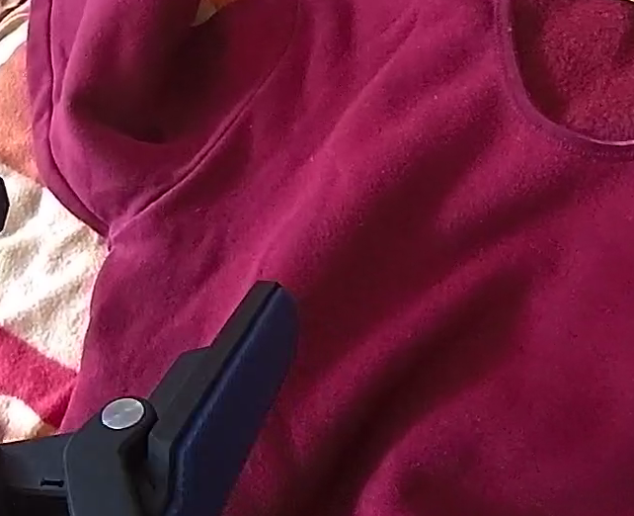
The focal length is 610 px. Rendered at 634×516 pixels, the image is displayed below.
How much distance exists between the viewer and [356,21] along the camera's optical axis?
275mm

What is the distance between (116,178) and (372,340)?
0.14 m

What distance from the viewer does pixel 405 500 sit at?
0.18 meters

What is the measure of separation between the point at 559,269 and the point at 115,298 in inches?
7.08

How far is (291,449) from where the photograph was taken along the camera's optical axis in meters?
0.20

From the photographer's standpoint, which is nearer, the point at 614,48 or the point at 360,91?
the point at 614,48

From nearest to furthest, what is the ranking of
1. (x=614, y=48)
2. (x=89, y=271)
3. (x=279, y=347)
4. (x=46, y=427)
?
1. (x=279, y=347)
2. (x=614, y=48)
3. (x=46, y=427)
4. (x=89, y=271)

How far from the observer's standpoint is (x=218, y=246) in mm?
254

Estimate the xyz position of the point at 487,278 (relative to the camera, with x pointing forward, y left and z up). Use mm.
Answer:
(217, -62, -8)

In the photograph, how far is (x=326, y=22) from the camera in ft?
0.91

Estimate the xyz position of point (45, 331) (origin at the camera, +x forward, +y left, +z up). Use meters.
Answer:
(0.276, 0.133, -0.041)

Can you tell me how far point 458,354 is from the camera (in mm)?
210

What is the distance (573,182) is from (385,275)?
0.08m

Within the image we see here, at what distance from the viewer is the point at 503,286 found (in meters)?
0.22

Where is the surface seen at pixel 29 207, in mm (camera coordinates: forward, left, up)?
(310, 161, 19)

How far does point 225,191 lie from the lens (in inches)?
10.36

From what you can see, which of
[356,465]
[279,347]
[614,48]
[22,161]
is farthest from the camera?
[22,161]

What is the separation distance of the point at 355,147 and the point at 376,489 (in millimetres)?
132

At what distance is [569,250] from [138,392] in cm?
17.7

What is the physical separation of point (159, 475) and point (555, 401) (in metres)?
0.15

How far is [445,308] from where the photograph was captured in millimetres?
214

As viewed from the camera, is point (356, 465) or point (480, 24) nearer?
point (356, 465)
